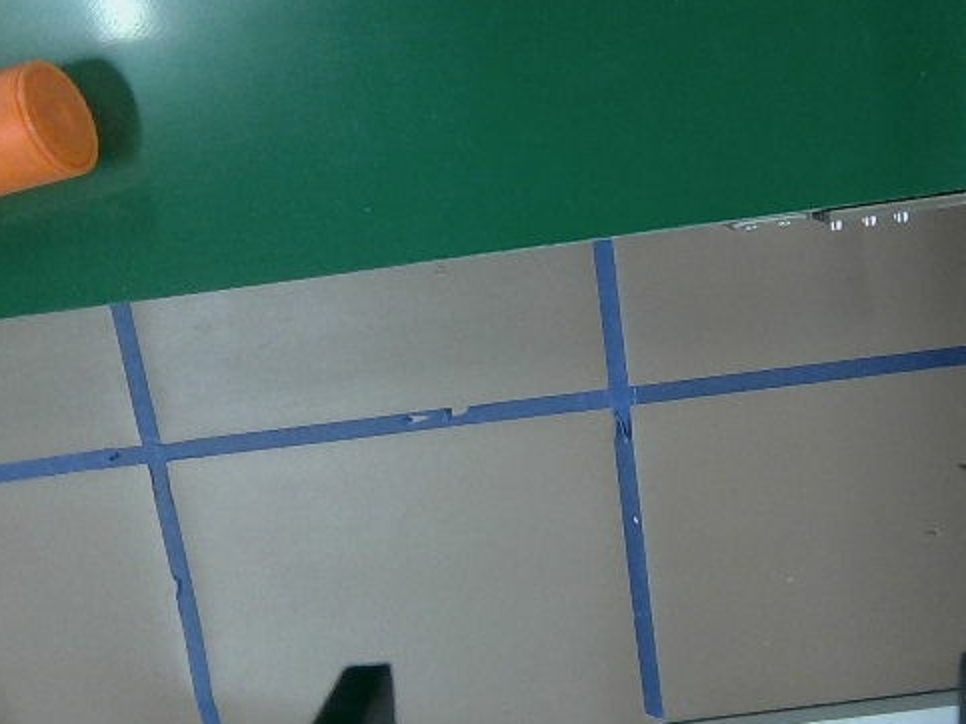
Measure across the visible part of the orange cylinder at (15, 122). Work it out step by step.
Real size ≈ 4.5 cm
Edge pixels: (2, 71), (32, 187)
Size in pixels = √((32 - 2)² + (187 - 71)²) = 120 px
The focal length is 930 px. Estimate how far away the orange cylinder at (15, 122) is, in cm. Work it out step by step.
Depth = focal length × real size / size in pixels = 930 × 4.5 / 120 = 34.9 cm
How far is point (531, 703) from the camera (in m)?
0.517
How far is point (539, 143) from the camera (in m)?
0.386
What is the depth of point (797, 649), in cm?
51.1
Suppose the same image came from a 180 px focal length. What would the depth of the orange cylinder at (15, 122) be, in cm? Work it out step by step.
Depth = focal length × real size / size in pixels = 180 × 4.5 / 120 = 6.8 cm
